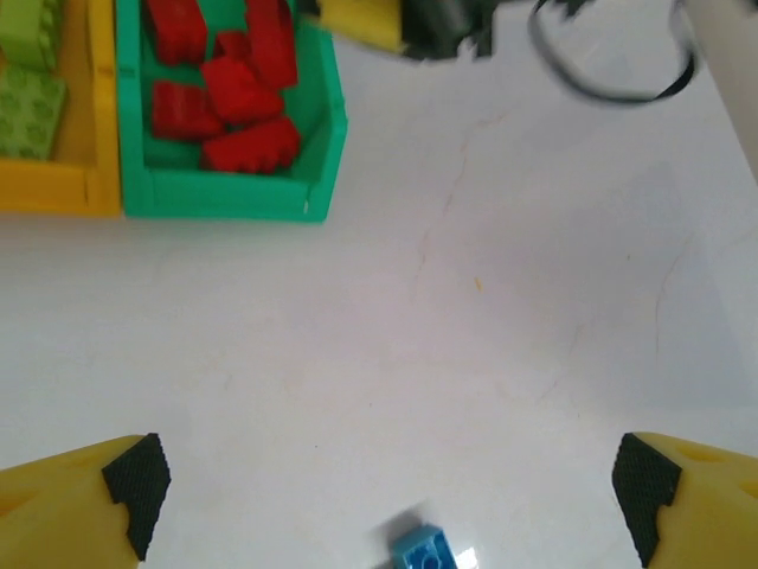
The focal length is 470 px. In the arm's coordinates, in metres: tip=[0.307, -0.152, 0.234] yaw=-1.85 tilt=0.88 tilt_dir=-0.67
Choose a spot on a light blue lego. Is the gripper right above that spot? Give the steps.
Light blue lego: at (422, 548)
Spot straight below the gripper: (238, 455)
Gap right in the image: about 0.115 m
Gap up in the image: about -0.056 m
Image right, in the arm's axes = (cos(yaw), sin(yaw)) = (cos(-1.85), sin(-1.85)) = (-0.276, -0.961)
Image up, in the arm's axes = (-sin(yaw), cos(yaw)) = (0.961, -0.276)
Move = gap right * image right + gap up * image up = 0.115 * (-0.276, -0.961) + (-0.056) * (0.961, -0.276) = (-0.086, -0.095) m
Goal = tip + move = (0.307, -0.152) + (-0.086, -0.095) = (0.221, -0.247) m
Distance to move = sqrt((-0.086)^2 + (-0.095)^2) = 0.128 m
Lined up (within 0.02 m)? 0.128 >= 0.02, so no
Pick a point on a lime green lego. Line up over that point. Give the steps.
Lime green lego: at (32, 97)
Spot straight below the gripper: (238, 455)
Gap right in the image: about -0.139 m
Gap up in the image: about 0.199 m
Image right, in the arm's axes = (cos(yaw), sin(yaw)) = (cos(-1.85), sin(-1.85)) = (-0.276, -0.961)
Image up, in the arm's axes = (-sin(yaw), cos(yaw)) = (0.961, -0.276)
Move = gap right * image right + gap up * image up = -0.139 * (-0.276, -0.961) + 0.199 * (0.961, -0.276) = (0.230, 0.079) m
Goal = tip + move = (0.307, -0.152) + (0.230, 0.079) = (0.537, -0.073) m
Distance to move = sqrt(0.230^2 + 0.079^2) = 0.243 m
Lined up before moving (within 0.02 m)? 0.243 >= 0.02, so no
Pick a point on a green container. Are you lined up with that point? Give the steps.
Green container: at (164, 183)
Spot straight below the gripper: (238, 455)
Gap right in the image: about -0.061 m
Gap up in the image: about 0.144 m
Image right, in the arm's axes = (cos(yaw), sin(yaw)) = (cos(-1.85), sin(-1.85)) = (-0.276, -0.961)
Image up, in the arm's axes = (-sin(yaw), cos(yaw)) = (0.961, -0.276)
Move = gap right * image right + gap up * image up = -0.061 * (-0.276, -0.961) + 0.144 * (0.961, -0.276) = (0.155, 0.019) m
Goal = tip + move = (0.307, -0.152) + (0.155, 0.019) = (0.462, -0.133) m
Distance to move = sqrt(0.155^2 + 0.019^2) = 0.156 m
Lined up (within 0.02 m)? 0.156 >= 0.02, so no
